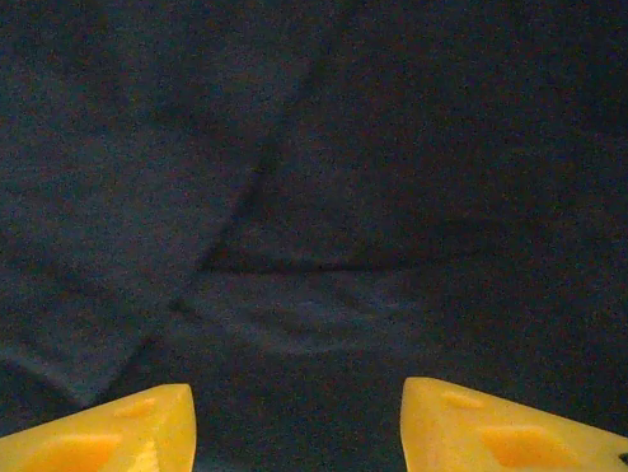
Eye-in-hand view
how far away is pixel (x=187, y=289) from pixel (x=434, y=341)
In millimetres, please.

~68 millimetres

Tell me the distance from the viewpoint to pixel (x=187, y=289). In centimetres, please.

Around 13.6 centimetres.

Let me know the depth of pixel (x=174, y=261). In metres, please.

0.135 metres from the camera.

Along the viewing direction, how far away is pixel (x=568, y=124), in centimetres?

Around 11.9 centimetres.

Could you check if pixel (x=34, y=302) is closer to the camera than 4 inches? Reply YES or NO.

NO.

